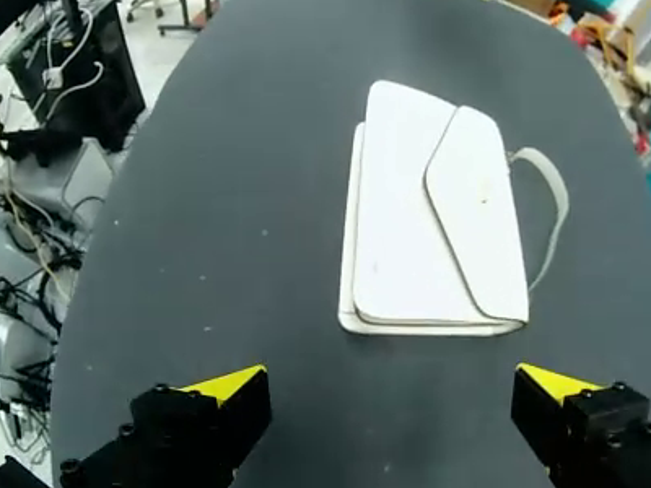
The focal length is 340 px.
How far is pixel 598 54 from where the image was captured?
2.058 meters

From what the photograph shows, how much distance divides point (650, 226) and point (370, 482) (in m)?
0.480

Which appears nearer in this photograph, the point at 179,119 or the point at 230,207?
the point at 230,207

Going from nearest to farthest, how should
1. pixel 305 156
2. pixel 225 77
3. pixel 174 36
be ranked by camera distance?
pixel 305 156
pixel 225 77
pixel 174 36

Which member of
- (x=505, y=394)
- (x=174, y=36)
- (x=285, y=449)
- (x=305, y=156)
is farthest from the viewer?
(x=174, y=36)

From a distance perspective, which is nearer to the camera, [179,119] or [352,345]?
[352,345]

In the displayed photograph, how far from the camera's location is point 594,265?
0.287 meters

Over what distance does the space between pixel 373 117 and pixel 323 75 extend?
13.9cm

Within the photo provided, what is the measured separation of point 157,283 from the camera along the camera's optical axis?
24.9cm

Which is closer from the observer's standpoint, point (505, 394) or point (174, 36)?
point (505, 394)

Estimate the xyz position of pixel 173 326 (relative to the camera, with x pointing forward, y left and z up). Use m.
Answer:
(0.237, 0.116, -0.060)

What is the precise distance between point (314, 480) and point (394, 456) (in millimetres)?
60

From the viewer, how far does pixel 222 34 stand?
38.4 cm

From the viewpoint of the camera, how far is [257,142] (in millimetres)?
310

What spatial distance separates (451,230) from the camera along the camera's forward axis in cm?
22.5

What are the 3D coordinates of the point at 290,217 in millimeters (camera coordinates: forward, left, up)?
(281, 29, 22)

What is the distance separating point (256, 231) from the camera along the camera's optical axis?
273mm

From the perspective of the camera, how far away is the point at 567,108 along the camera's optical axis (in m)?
0.397

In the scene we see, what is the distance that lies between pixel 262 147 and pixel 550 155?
33.4 cm

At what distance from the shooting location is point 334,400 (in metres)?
0.225

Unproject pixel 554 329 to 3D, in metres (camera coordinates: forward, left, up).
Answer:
(0.255, -0.203, -0.080)

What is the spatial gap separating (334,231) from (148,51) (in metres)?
1.941

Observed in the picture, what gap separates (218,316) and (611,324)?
1.222ft
